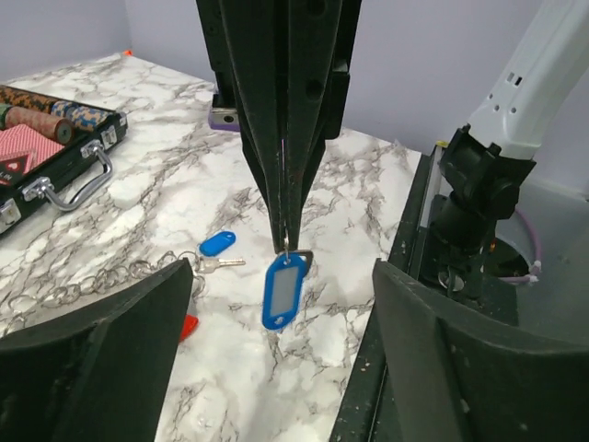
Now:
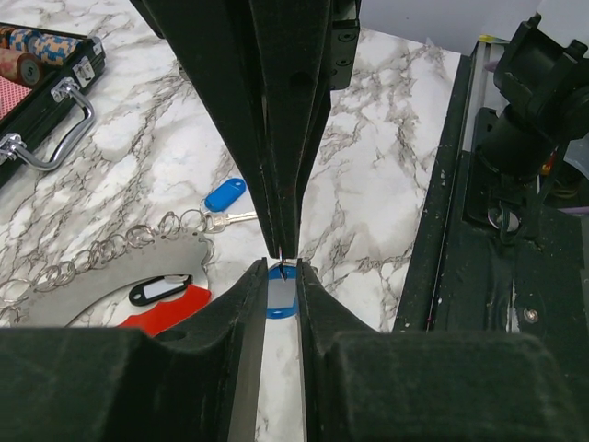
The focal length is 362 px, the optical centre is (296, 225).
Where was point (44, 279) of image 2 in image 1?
[51, 297]
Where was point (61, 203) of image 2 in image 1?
[73, 238]
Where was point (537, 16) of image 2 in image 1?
[468, 125]
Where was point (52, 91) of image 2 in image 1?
[82, 149]
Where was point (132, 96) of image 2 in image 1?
[146, 160]
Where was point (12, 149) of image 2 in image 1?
[42, 189]
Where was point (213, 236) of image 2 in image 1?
[204, 275]
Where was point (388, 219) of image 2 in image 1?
[355, 274]
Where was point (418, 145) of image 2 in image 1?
[383, 218]
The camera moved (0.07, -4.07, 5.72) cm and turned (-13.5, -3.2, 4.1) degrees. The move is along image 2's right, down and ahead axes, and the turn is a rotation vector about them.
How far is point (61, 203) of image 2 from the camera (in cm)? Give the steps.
Match in image 1: (73, 238)
Lens distortion: small
With the camera's turn undone = (73, 238) rotated by (13.5, 3.2, -4.1) degrees = (96, 168)
Parallax in x = 96 - 61 = 35 px
Pixels from centre = 96 - 296 = -200 px
Depth = (focal length · move right - pixels from centre · move ahead) / parallax = (362 · 0.07 - (-200) · 5.72) / 35 = (25.34 - (-1144)) / 35 = 1169.34 / 35 = 33.4 cm
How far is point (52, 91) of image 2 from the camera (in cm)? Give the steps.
Match in image 1: (82, 149)
Lens distortion: small
With the camera's turn undone = (82, 149) rotated by (13.5, 3.2, -4.1) degrees = (86, 74)
Parallax in x = 86 - 52 = 34 px
Pixels from centre = 86 - 296 = -210 px
Depth = (focal length · move right - pixels from centre · move ahead) / parallax = (362 · 0.07 - (-210) · 5.72) / 34 = (25.34 - (-1201.2)) / 34 = 1226.54 / 34 = 36.1 cm
